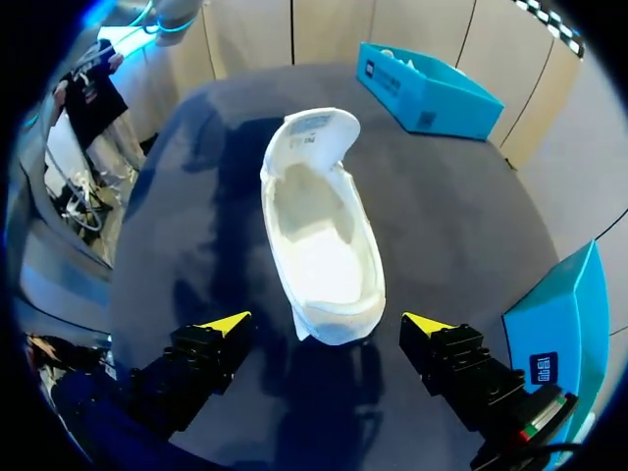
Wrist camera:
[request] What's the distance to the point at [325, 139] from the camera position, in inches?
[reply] 6.2 in
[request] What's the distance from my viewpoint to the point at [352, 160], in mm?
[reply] 333 mm
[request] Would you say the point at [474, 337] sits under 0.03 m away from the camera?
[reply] no
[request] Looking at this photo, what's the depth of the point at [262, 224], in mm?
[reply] 272 mm
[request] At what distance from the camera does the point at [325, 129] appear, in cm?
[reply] 14.4 cm
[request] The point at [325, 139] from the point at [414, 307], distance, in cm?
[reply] 21.2 cm
